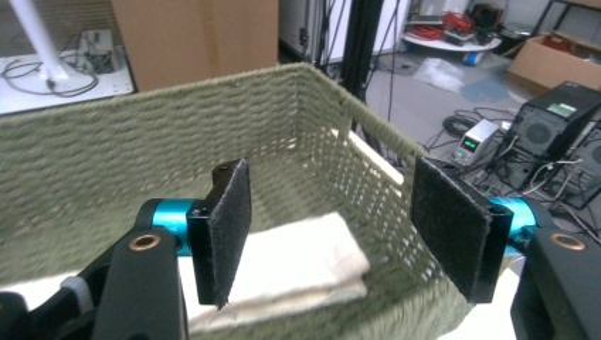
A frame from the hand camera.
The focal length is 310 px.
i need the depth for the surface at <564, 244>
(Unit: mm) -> 62 millimetres
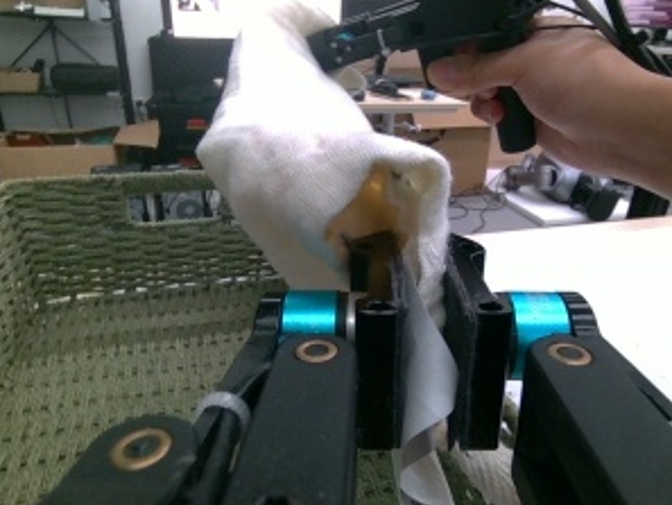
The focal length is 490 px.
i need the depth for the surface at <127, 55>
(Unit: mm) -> 2814 millimetres
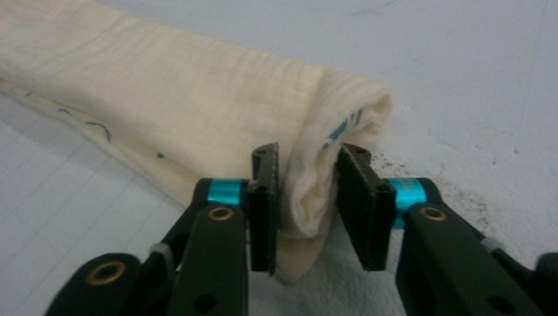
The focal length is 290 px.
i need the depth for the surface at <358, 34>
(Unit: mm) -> 160 millimetres
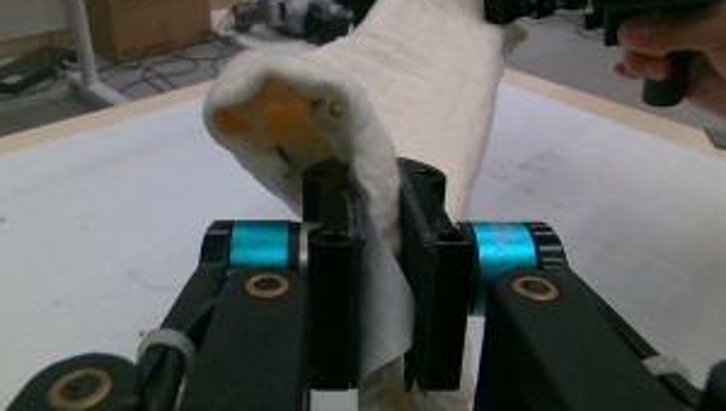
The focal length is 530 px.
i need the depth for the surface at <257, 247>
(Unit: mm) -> 84 millimetres
